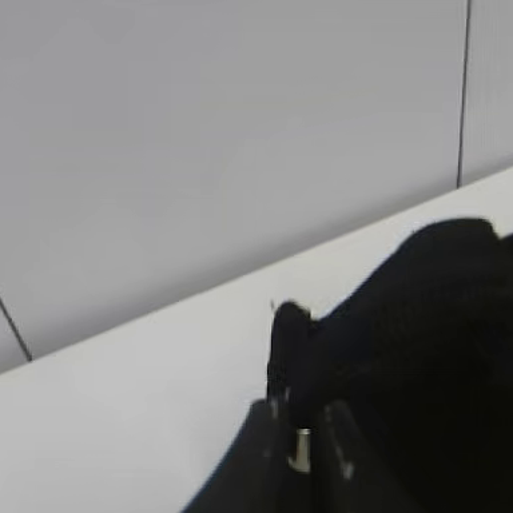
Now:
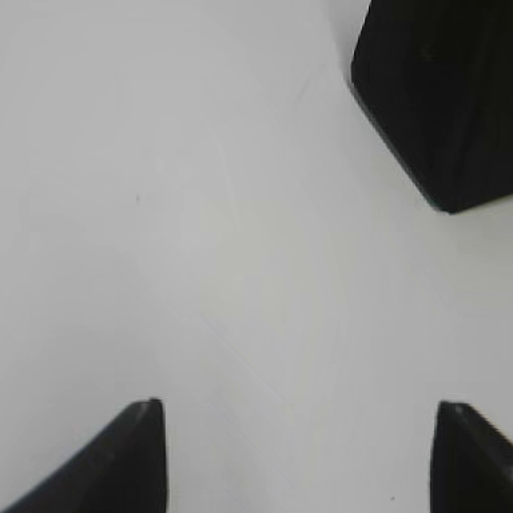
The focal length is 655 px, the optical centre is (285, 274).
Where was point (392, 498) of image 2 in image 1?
out of view
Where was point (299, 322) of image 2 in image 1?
out of view
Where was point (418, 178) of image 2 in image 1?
out of view
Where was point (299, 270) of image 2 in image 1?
out of view
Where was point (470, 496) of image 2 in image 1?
on the gripper
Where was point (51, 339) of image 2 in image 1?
out of view
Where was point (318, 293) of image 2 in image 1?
out of view
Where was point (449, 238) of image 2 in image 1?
out of view
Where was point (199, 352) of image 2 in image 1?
out of view
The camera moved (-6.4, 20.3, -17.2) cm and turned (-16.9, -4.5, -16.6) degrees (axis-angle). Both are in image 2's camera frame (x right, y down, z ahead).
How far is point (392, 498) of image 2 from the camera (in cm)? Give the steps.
Same point in image 1: out of view, so can't triangulate
Depth ≈ 34.0 cm
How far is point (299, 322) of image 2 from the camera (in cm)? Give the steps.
Same point in image 1: out of view, so can't triangulate
Depth ≈ 39.7 cm
